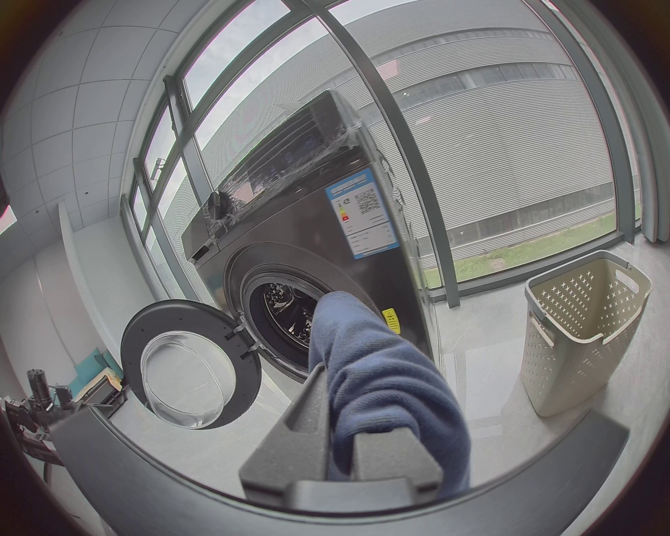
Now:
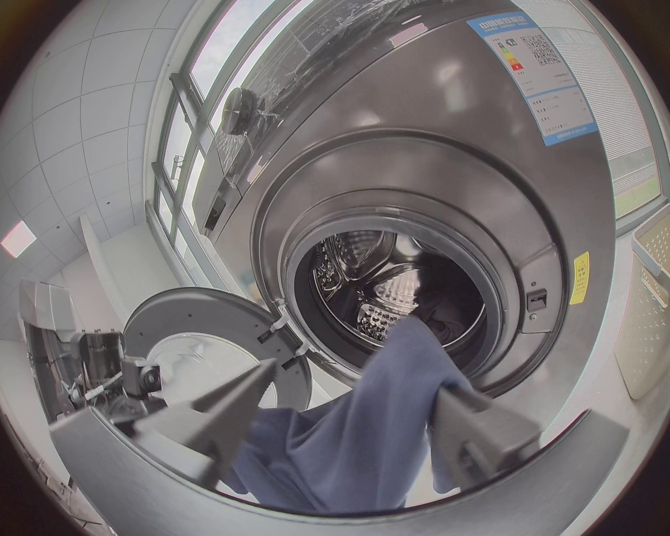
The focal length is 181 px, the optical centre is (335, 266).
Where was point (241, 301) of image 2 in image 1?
[215, 311]
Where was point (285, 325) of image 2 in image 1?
[243, 329]
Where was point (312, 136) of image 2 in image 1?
[256, 236]
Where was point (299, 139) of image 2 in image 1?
[250, 235]
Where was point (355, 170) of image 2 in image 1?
[276, 256]
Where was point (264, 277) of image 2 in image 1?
[231, 297]
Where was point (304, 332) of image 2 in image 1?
[256, 335]
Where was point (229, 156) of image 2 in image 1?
[212, 227]
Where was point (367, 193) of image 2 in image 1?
[282, 268]
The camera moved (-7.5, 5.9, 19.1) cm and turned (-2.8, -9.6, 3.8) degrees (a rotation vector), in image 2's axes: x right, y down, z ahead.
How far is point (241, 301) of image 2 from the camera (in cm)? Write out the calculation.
Same point in image 1: (215, 311)
Lens distortion: too large to triangulate
Estimated depth ≈ 32.0 cm
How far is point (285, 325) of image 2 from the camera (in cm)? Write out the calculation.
Same point in image 1: (243, 329)
Lens distortion: too large to triangulate
Estimated depth ≈ 35.9 cm
